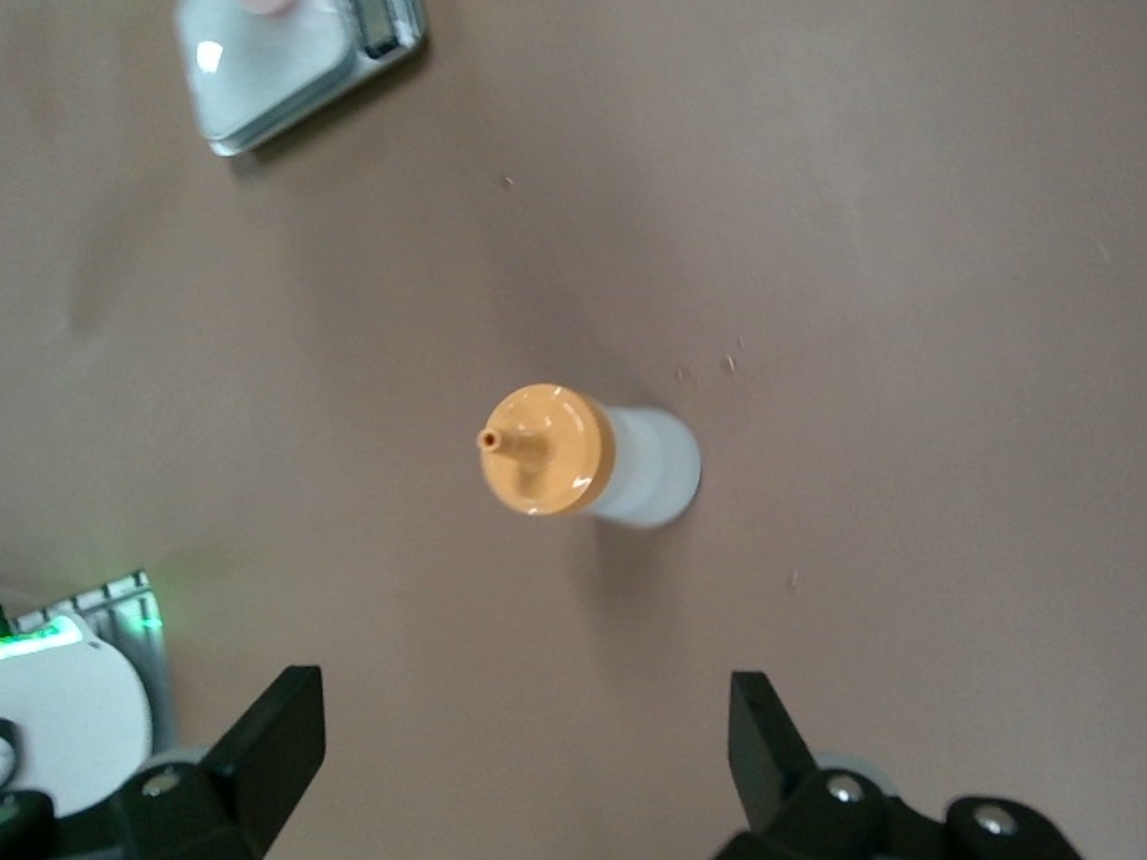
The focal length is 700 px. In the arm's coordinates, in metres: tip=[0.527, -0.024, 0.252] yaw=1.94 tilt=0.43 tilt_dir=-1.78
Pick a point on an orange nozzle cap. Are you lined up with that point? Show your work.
Orange nozzle cap: pixel (540, 448)
Going straight down, the gripper lands at: (718, 580)
Offset right in the picture ≈ -0.041 m
Offset up in the picture ≈ 0.066 m
Picture right, in the arm's axes = (cos(yaw), sin(yaw)) = (cos(1.94), sin(1.94)) = (-0.361, 0.933)
Picture up, in the arm's axes = (-sin(yaw), cos(yaw)) = (-0.933, -0.361)
Move = offset right * picture right + offset up * picture up = -0.041 * (-0.361, 0.933) + 0.066 * (-0.933, -0.361) = (-0.047, -0.062) m
Target = tip + move = (0.527, -0.024) + (-0.047, -0.062) = (0.480, -0.086) m
Distance to move = sqrt((-0.047)^2 + (-0.062)^2) = 0.078 m
Lined up (within 0.02 m)? 0.078 >= 0.02, so no
